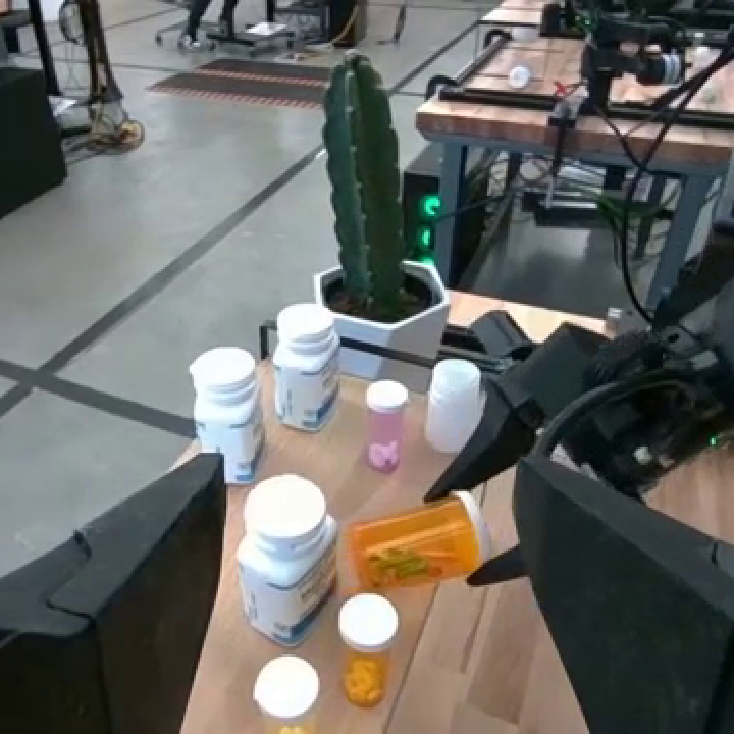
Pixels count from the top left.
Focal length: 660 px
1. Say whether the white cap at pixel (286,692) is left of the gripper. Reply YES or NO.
YES.
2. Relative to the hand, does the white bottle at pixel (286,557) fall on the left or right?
Left, judging by the image.
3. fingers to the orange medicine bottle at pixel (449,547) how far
I'd put it at 238 millimetres.
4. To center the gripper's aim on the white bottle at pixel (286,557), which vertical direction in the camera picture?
Down in the wrist-cam view.
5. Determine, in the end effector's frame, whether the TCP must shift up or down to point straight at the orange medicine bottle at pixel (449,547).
Go down.
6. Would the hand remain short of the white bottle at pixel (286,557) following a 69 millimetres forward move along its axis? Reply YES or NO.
YES.
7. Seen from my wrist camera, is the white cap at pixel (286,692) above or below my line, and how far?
Go 162 millimetres down.
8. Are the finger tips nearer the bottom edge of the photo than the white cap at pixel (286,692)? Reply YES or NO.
NO.
